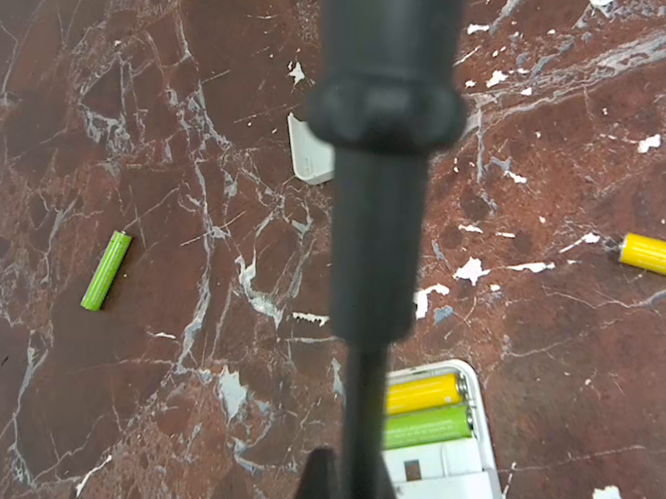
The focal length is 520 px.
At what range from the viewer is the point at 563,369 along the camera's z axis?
7.58 inches

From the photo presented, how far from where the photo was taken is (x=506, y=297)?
0.207m

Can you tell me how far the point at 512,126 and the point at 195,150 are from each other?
0.590 feet

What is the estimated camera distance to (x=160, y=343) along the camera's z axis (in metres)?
0.285

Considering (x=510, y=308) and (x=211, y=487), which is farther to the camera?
(x=211, y=487)

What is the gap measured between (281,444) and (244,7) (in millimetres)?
234

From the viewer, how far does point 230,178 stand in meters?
0.288

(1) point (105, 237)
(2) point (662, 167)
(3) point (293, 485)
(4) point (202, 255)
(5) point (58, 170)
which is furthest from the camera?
(5) point (58, 170)

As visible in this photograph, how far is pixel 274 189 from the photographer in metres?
0.272

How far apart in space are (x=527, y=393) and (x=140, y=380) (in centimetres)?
19.3

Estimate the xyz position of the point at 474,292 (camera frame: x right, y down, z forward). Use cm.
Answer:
(5.7, 1.5, 21.3)

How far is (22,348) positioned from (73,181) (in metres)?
0.100

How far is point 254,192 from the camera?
10.92 inches

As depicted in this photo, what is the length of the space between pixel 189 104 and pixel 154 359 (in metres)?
0.140

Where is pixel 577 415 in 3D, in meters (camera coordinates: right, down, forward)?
(0.086, 0.053, 0.188)

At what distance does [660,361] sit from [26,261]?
1.176ft

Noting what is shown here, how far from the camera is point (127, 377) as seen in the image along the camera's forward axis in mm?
290

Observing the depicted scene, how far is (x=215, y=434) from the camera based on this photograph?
257 mm

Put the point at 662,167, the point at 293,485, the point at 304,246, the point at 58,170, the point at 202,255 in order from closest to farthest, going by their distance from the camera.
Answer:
the point at 662,167 → the point at 293,485 → the point at 304,246 → the point at 202,255 → the point at 58,170

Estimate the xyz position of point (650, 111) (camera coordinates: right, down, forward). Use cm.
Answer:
(12.4, -5.1, 19.4)

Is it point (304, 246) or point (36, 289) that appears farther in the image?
point (36, 289)

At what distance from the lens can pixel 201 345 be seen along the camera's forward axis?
271 mm

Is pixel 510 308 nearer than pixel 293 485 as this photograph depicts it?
Yes
